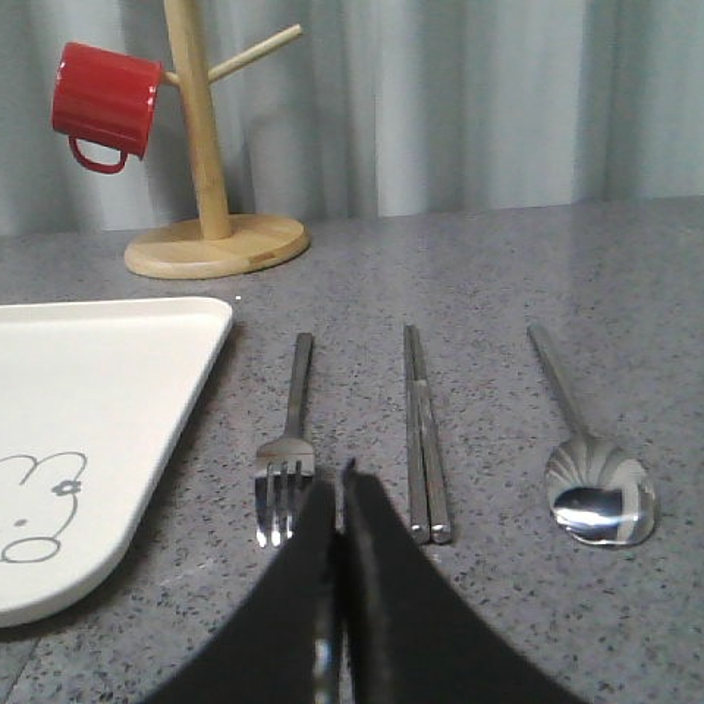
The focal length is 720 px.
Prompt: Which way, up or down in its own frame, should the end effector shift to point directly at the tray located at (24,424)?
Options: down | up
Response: down

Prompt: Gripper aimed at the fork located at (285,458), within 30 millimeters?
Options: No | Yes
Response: No

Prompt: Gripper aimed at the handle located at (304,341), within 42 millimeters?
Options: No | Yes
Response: No

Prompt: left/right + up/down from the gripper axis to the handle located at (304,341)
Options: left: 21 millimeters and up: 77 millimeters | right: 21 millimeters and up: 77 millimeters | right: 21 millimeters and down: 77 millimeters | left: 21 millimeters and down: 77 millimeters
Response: left: 21 millimeters and down: 77 millimeters

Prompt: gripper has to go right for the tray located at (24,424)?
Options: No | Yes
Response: No

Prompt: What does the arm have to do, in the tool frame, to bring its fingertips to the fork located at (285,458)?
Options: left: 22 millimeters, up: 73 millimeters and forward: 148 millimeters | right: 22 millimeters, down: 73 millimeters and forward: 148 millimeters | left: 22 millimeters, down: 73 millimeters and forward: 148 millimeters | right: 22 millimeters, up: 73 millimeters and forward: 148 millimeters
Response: left: 22 millimeters, down: 73 millimeters and forward: 148 millimeters

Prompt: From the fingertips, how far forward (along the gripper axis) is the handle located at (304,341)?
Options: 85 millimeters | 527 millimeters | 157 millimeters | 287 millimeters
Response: 287 millimeters

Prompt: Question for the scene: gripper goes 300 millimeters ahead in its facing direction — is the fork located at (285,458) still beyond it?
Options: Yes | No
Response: No

